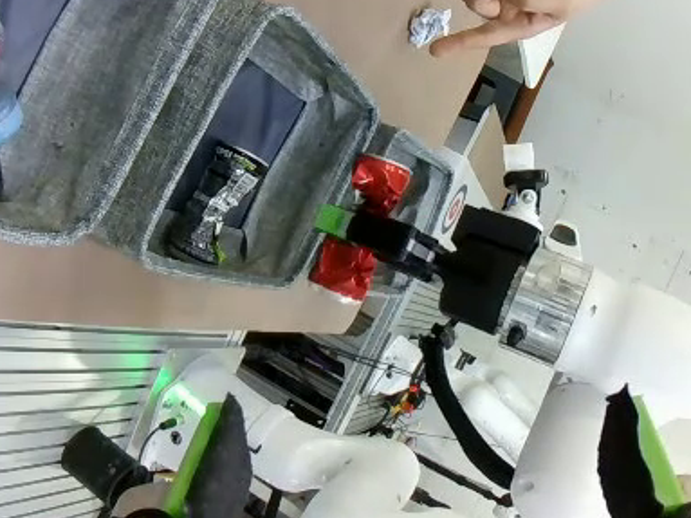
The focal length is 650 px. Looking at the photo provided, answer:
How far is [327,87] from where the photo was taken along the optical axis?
2.201 ft

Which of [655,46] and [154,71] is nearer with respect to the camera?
[154,71]

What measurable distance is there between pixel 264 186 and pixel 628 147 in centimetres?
329.3

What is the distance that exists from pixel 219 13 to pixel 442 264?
25.3cm

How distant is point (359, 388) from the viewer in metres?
2.06

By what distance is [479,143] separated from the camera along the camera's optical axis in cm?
209.3

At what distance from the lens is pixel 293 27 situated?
503 mm

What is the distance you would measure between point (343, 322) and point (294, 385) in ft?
4.37

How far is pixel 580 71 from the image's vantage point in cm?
340.7

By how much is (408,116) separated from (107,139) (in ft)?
2.09

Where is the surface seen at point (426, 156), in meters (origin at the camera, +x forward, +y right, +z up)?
(0.943, 0.118, 0.150)

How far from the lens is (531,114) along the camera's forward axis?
3656 mm

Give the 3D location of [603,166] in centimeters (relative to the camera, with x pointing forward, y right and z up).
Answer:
(349.5, 146.1, 52.1)

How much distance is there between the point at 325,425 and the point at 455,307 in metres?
1.67

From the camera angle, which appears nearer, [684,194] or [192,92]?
[192,92]

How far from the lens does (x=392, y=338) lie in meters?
2.12

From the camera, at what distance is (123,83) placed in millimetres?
398

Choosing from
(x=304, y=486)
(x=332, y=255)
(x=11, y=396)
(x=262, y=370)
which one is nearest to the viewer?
(x=332, y=255)

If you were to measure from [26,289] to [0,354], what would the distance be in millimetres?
245

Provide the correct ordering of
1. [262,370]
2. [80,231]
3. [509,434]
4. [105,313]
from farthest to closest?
[262,370], [509,434], [105,313], [80,231]

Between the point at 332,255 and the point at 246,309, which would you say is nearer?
the point at 332,255

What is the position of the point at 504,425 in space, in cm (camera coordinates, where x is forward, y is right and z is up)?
(200.9, 50.3, -53.4)

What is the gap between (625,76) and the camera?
10.366 feet
